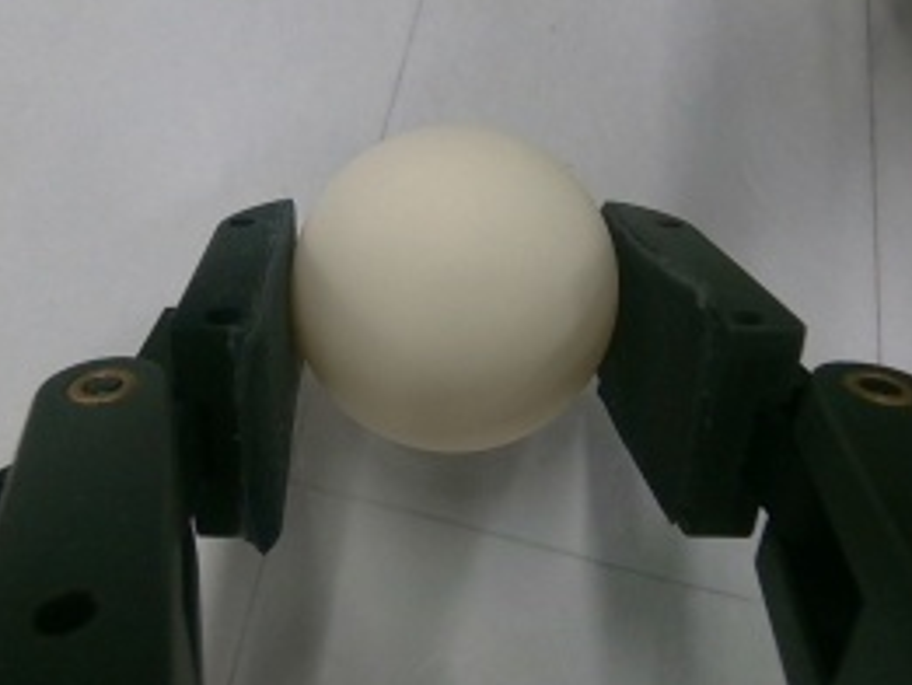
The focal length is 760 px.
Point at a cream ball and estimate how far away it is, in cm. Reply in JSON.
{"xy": [456, 284], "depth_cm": 7.0}
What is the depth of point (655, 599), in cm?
11.0
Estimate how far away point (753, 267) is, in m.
0.134
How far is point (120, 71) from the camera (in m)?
0.130
